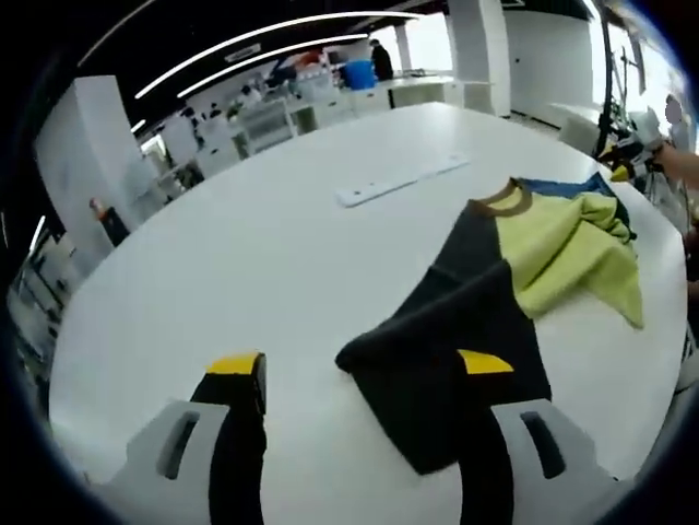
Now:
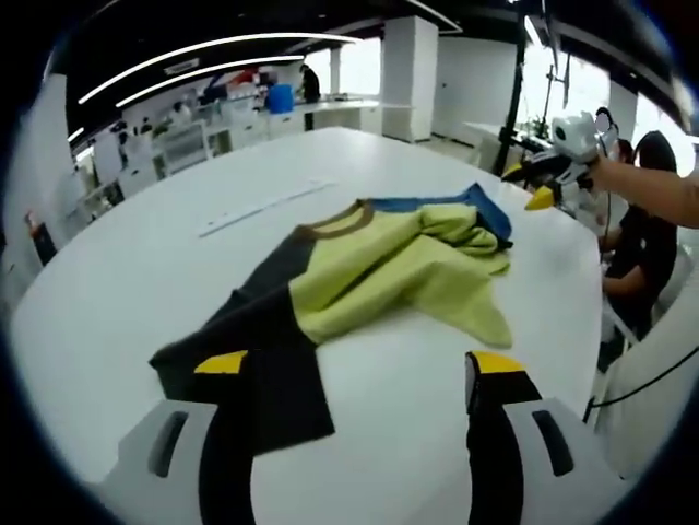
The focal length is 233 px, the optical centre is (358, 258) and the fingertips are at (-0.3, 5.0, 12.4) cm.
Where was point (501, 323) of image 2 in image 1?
[640, 306]
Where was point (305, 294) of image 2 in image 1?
[519, 273]
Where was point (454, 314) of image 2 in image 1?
[614, 296]
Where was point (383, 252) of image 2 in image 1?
[566, 234]
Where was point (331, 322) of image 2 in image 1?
[545, 300]
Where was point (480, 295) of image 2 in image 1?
[631, 280]
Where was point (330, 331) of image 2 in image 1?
[540, 310]
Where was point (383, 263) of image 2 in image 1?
[565, 245]
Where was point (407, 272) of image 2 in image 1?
[593, 256]
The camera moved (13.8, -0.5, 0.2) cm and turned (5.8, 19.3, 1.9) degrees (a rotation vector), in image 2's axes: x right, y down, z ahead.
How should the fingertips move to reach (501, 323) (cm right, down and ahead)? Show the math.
In image 1: (640, 306)
Lens distortion: too large to triangulate
Depth ≈ 20.6 cm
Right of the camera ≈ 15.2 cm
Down from the camera ≈ 6.9 cm
From the fingertips = (right, down, depth) - fingertips = (15.2, 6.9, 20.6) - (-0.3, 5.0, 12.4) = (15.5, 1.9, 8.2) cm
Between the fingers? no
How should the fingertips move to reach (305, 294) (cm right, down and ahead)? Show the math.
In image 1: (519, 273)
Lens distortion: too large to triangulate
Depth ≈ 21.8 cm
Right of the camera ≈ -5.2 cm
Down from the camera ≈ 3.5 cm
From the fingertips = (right, down, depth) - fingertips = (-5.2, 3.5, 21.8) - (-0.3, 5.0, 12.4) = (-4.9, -1.5, 9.4) cm
Between the fingers? no
